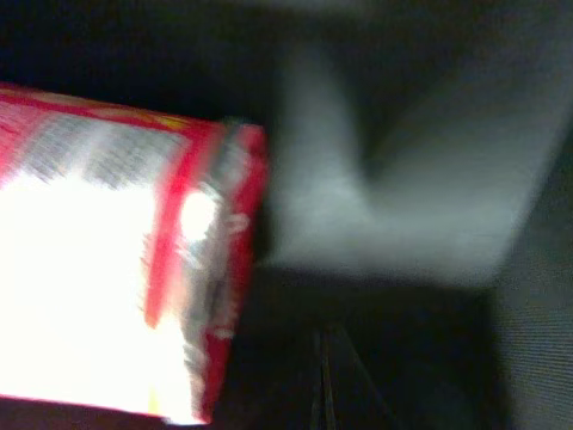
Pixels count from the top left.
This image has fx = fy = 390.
the depth at the point at (392, 352)?
a. 1.6 in
b. 6.0 in
c. 3.1 in
=> b.
the depth at the point at (145, 208)?
a. 4.8 in
b. 3.1 in
=> b.
the depth at the point at (281, 189)?
a. 7.2 in
b. 3.4 in
c. 10.5 in
d. 4.9 in
=> d.
